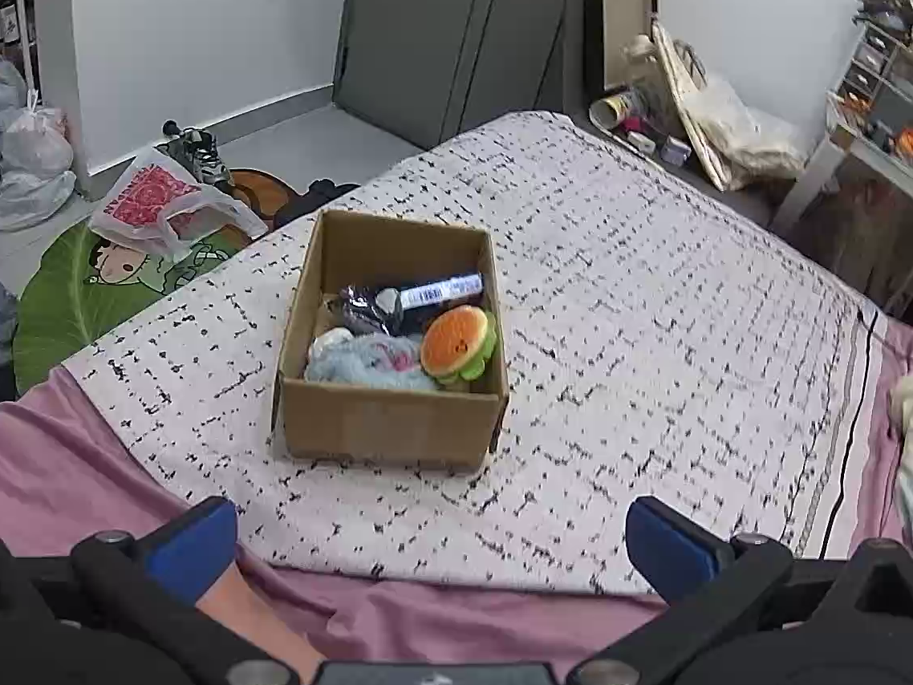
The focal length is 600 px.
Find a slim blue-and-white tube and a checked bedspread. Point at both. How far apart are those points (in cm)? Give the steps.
Slim blue-and-white tube: at (440, 288), depth ≈ 47.9 cm
Checked bedspread: at (641, 306), depth ≈ 62.5 cm
Offset across the image ≈ 22.1 cm
Depth offset = 62.5 - 47.9 = 14.6 cm
Distance = √(offset across the image² + depth offset²) = √(22.1² + 14.6²) = 26.5 cm
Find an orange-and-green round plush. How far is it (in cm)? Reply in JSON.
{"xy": [458, 342], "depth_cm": 41.6}
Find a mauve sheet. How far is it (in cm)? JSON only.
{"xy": [63, 475], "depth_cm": 37.2}
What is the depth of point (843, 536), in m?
0.46
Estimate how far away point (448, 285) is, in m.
0.48
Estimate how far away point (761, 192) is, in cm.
101.7
